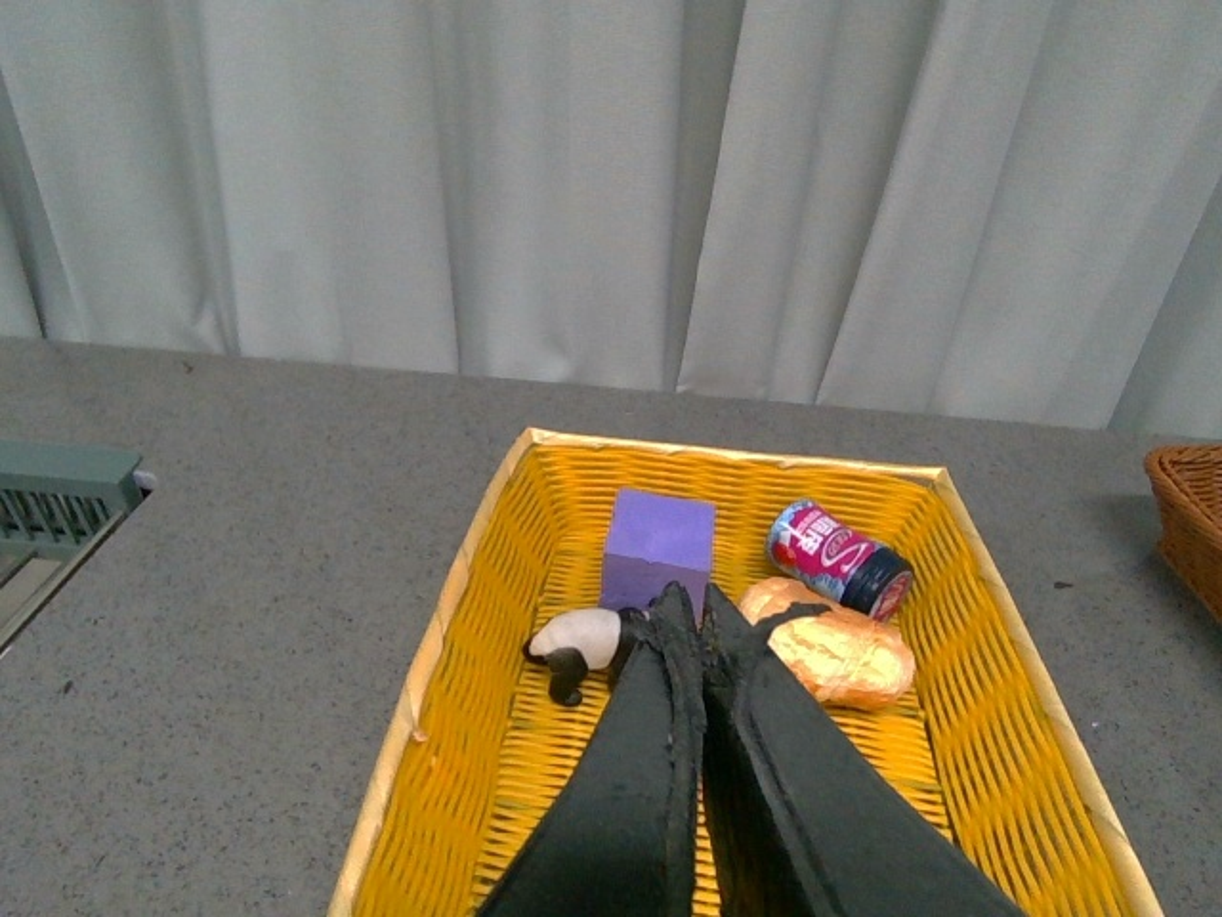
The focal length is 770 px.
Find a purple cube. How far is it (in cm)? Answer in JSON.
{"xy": [659, 547], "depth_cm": 41.3}
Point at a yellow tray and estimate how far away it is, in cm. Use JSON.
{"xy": [461, 633], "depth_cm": 37.6}
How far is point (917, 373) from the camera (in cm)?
66.8
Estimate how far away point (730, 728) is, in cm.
7.7
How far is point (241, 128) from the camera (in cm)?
58.9
